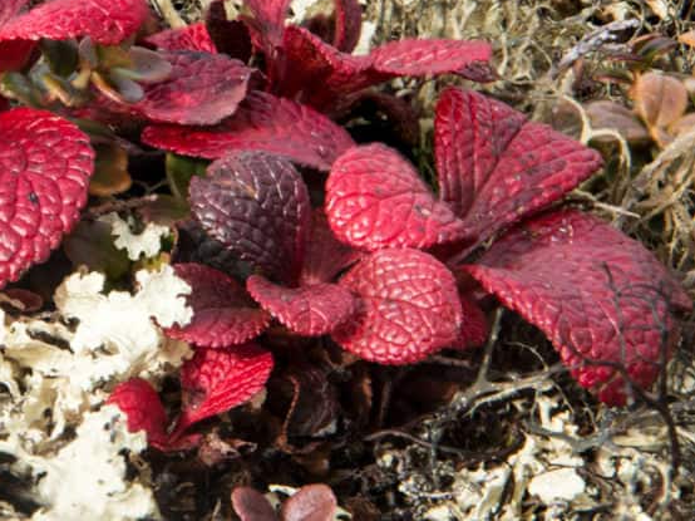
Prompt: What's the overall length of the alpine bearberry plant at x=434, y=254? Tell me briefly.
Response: Around 6.7 cm, longest side.

